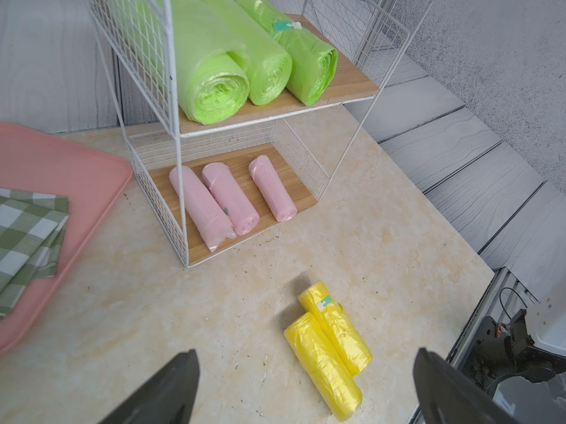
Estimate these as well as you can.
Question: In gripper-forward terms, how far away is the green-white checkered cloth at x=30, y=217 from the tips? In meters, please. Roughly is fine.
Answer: roughly 0.23 meters

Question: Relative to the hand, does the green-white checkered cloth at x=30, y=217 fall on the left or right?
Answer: left

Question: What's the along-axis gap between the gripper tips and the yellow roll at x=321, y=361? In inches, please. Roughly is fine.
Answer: roughly 6 inches

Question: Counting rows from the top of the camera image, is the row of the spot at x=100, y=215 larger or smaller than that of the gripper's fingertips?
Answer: smaller

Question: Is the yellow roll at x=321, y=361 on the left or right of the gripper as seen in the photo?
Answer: right

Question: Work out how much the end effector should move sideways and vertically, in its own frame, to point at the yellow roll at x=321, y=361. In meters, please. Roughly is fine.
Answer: 0.03 meters to the right, 0.22 meters down

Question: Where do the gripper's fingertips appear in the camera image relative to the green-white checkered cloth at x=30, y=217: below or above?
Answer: below

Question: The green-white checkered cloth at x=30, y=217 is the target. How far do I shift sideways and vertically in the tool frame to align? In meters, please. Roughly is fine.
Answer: 0.36 meters to the left, 0.05 meters down

